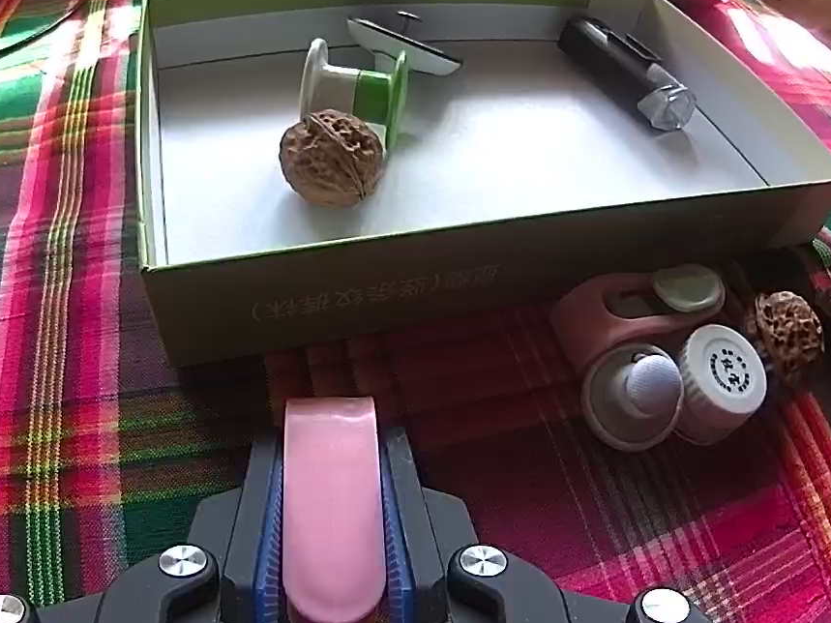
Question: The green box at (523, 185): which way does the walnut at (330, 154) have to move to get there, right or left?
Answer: right

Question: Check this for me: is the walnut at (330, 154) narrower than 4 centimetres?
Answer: yes

